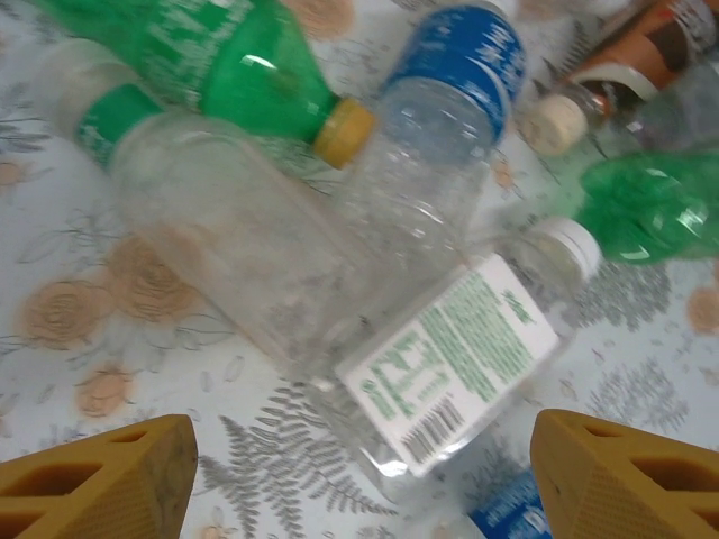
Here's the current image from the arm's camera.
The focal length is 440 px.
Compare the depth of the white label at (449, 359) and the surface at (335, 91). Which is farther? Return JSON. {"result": "surface at (335, 91)"}
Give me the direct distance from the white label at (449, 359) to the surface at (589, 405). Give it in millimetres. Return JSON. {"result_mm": 119}
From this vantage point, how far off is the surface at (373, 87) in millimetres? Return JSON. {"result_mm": 250}
